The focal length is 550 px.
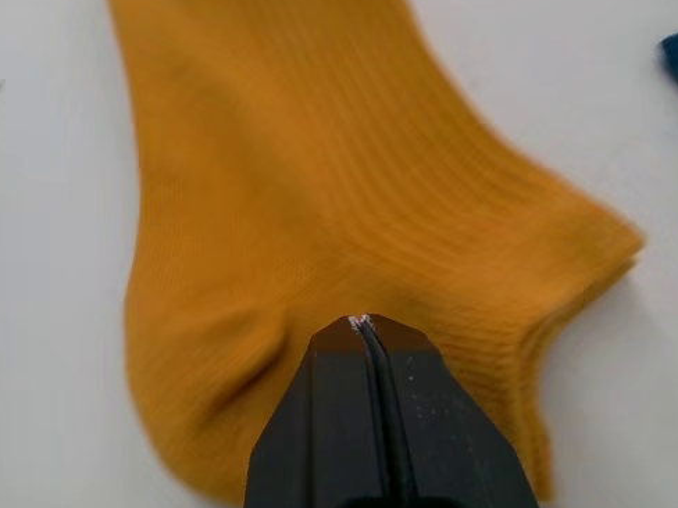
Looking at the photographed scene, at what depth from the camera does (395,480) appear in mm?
59

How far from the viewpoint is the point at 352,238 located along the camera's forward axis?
0.371ft

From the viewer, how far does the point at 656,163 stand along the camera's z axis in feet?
0.421

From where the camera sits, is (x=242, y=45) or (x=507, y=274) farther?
(x=242, y=45)

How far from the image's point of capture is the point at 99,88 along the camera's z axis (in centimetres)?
14.5

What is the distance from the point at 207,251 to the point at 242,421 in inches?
1.48

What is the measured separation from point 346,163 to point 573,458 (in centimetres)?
7.5

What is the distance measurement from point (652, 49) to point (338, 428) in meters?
0.141

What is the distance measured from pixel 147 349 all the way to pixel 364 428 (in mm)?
55

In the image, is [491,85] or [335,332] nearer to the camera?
[335,332]

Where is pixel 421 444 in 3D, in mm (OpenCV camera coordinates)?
(9, 22, 62)

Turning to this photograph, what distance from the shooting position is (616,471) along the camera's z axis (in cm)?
9.3

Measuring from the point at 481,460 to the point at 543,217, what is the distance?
0.209ft

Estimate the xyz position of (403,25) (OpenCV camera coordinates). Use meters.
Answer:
(0.017, -0.059, 0.145)

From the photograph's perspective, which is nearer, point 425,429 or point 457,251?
point 425,429

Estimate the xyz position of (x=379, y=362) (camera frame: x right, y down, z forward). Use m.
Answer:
(0.006, 0.015, 0.076)

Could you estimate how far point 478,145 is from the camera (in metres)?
0.125

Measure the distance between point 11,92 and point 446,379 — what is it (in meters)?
0.141

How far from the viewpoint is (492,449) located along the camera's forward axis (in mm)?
63

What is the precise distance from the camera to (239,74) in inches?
5.57

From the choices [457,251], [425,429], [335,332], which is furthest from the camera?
[457,251]

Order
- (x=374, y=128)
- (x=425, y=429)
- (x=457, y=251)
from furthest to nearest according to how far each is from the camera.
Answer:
(x=374, y=128), (x=457, y=251), (x=425, y=429)

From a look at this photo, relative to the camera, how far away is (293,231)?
11.6 cm
